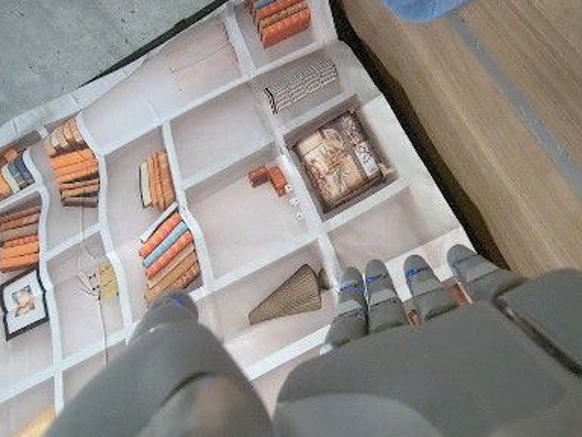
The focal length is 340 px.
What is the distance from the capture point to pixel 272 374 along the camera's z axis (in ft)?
1.56

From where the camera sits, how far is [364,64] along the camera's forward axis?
655mm

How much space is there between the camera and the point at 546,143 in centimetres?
26.7

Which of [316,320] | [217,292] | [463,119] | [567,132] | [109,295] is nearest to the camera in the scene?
[567,132]

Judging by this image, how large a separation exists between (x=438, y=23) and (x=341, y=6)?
418mm

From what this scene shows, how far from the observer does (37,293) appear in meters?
0.67

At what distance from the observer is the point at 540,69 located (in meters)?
0.24

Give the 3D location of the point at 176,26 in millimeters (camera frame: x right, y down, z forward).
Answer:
(-248, -390, 824)

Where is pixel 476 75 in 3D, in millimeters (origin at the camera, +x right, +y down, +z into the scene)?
(188, -131, 330)

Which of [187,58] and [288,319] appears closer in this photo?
[288,319]

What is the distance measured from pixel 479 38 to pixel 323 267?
326mm

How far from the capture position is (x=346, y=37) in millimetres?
693

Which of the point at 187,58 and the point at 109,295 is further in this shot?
the point at 187,58

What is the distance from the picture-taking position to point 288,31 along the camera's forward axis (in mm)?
688

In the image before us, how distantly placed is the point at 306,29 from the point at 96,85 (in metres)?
0.46

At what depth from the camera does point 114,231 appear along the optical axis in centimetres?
65.3

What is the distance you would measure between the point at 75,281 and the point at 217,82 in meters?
0.43

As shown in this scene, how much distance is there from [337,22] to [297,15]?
87 mm

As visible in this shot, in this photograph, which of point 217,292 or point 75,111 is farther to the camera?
point 75,111

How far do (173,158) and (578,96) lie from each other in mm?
614

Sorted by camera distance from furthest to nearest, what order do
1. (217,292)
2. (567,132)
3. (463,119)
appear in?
(217,292) > (463,119) > (567,132)

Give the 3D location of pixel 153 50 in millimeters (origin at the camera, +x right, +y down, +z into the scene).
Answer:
(-274, -311, 755)

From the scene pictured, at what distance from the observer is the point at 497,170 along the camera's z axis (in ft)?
1.18
